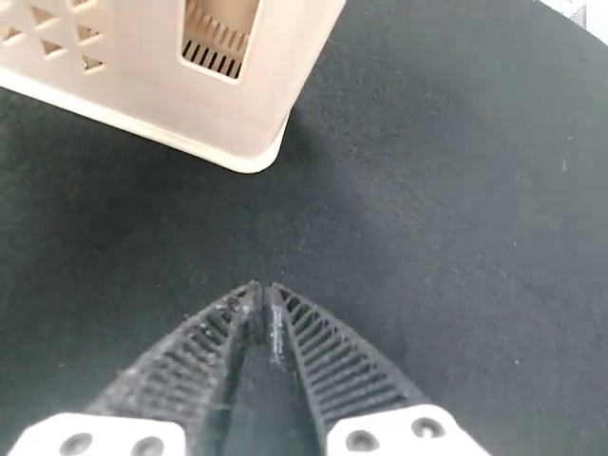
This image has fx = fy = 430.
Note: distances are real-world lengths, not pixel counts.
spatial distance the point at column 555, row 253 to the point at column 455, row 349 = 91 mm.
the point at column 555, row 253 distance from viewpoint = 241 mm.
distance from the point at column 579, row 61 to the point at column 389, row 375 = 331 mm.
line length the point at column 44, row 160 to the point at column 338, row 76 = 153 mm.
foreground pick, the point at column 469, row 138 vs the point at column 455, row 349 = The point at column 455, row 349.
